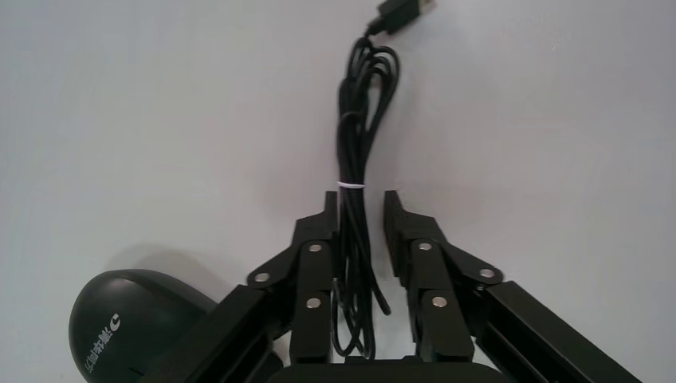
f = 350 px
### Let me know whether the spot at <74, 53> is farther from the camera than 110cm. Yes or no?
no

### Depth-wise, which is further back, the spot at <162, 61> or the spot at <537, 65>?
the spot at <162, 61>

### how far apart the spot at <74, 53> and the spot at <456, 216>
82.2cm

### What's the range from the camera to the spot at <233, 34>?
64.6cm

